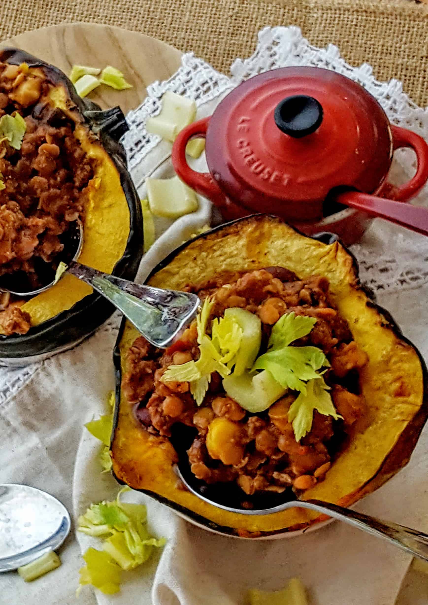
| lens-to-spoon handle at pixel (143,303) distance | 0.501 metres |
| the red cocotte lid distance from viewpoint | 0.542 metres |
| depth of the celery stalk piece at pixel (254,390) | 0.470 metres |
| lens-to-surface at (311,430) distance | 0.473 metres |
